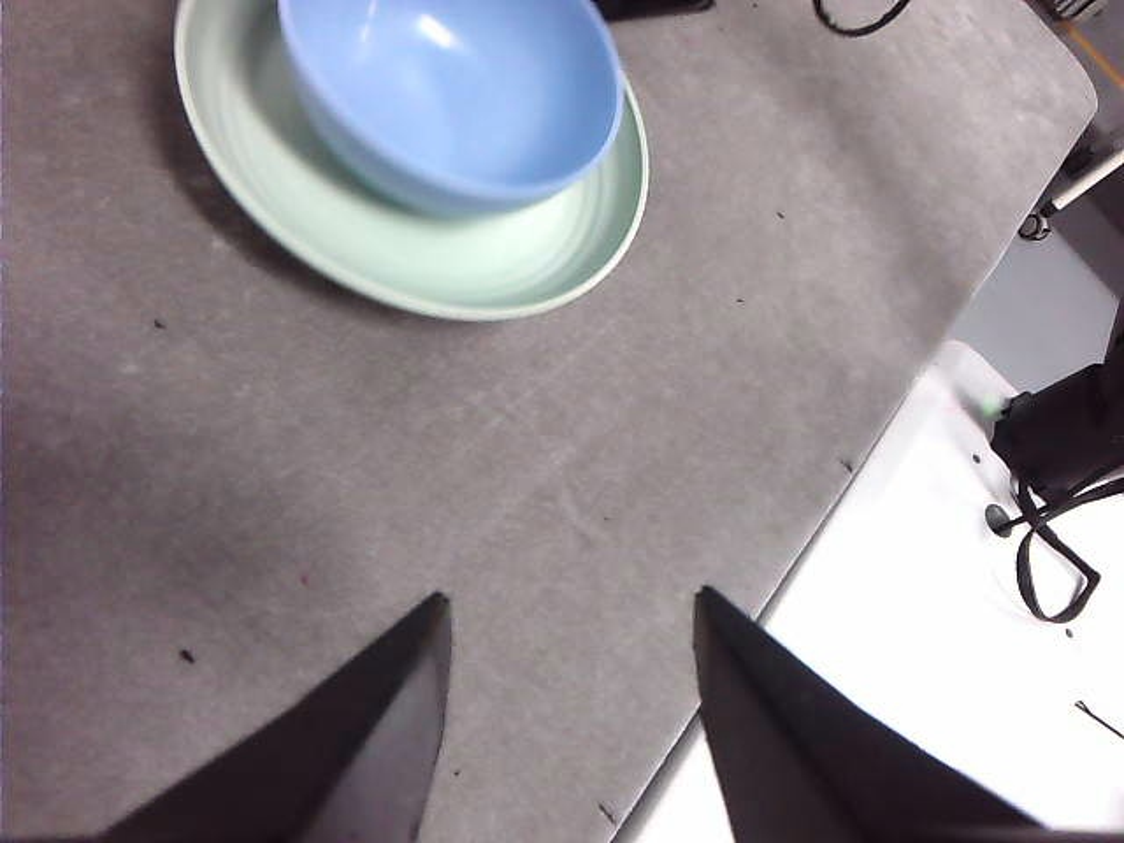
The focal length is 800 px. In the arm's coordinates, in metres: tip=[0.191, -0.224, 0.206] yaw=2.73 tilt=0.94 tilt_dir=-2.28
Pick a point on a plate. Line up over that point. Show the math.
Plate: at (439, 264)
Spot straight below the gripper: (377, 763)
Error right in the image ≈ 0.000 m
Error up in the image ≈ 0.204 m
Image right, in the arm's axes = (cos(yaw), sin(yaw)) = (cos(2.73), sin(2.73)) = (-0.916, 0.400)
Image up, in the arm's axes = (-sin(yaw), cos(yaw)) = (-0.400, -0.916)
Move = error right × image right + error up × image up = 0.000 × (-0.916, 0.400) + 0.204 × (-0.400, -0.916) = (-0.082, -0.187) m
Goal = tip + move = (0.191, -0.224) + (-0.082, -0.187) = (0.109, -0.411) m
Distance to move = √((-0.082)² + (-0.187)²) = 0.204 m
Lined up before the move (within 0.02 m)? 0.204 ≥ 0.02, so no
